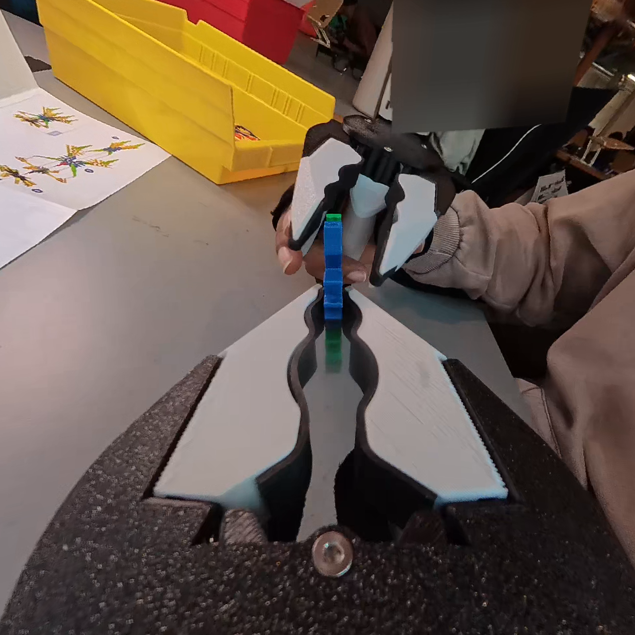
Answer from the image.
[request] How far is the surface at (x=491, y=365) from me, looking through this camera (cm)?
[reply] 33.8 centimeters.
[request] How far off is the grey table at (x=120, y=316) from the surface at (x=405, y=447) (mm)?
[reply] 217 millimeters.
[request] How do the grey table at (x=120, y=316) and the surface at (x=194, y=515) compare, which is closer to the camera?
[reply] The surface at (x=194, y=515).
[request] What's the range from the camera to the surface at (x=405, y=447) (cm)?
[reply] 7.1 centimeters.
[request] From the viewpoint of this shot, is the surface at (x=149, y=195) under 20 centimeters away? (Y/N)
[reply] N.
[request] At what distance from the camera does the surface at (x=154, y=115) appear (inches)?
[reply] 16.0 inches.
